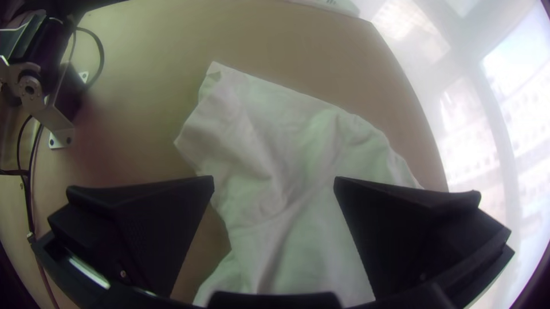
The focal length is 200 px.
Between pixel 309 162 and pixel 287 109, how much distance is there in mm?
73

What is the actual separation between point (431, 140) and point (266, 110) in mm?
386

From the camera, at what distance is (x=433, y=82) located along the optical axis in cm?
49.4

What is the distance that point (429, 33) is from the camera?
0.459m

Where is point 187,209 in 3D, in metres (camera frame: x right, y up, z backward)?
(-0.039, -0.035, -0.076)

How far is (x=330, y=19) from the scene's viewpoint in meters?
0.397

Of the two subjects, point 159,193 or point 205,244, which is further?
point 205,244

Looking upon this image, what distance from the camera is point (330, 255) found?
18.1 centimetres

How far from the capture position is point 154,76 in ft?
0.698

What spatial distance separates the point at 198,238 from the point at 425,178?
387 mm

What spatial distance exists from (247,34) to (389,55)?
366mm

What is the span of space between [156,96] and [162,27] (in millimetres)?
140

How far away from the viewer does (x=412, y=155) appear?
0.300m

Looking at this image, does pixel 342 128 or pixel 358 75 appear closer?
pixel 342 128

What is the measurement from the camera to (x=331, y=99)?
28.3 centimetres

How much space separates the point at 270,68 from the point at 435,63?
598 millimetres

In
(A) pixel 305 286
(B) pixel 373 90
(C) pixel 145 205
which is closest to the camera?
(C) pixel 145 205

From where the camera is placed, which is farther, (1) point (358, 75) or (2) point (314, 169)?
(1) point (358, 75)

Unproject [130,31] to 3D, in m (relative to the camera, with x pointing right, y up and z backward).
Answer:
(-0.238, 0.164, -0.226)

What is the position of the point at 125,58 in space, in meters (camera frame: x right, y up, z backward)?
(-0.216, 0.104, -0.207)

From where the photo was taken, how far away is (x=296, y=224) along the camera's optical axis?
7.60 inches

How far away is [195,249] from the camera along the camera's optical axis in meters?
0.155

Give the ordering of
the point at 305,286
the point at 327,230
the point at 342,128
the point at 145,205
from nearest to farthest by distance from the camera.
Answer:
the point at 145,205
the point at 305,286
the point at 327,230
the point at 342,128
